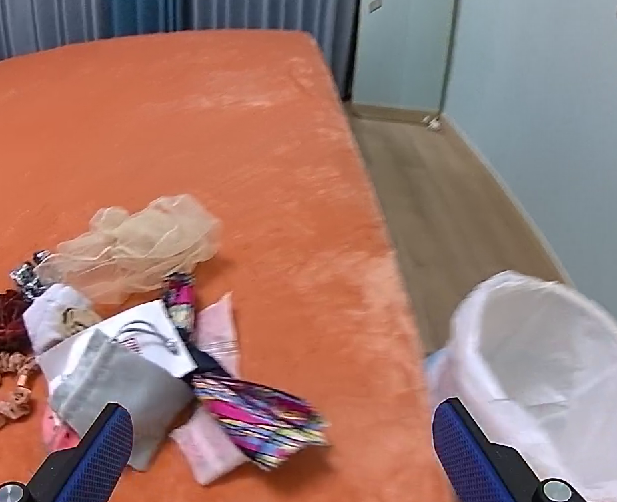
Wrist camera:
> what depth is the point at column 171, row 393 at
Close to 27.1 cm.
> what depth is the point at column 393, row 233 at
Close to 132.4 cm.
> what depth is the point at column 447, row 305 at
Close to 110.7 cm.
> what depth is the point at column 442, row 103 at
Close to 208.5 cm.
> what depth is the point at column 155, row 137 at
Close to 64.5 cm.
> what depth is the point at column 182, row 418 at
Close to 28.0 cm.
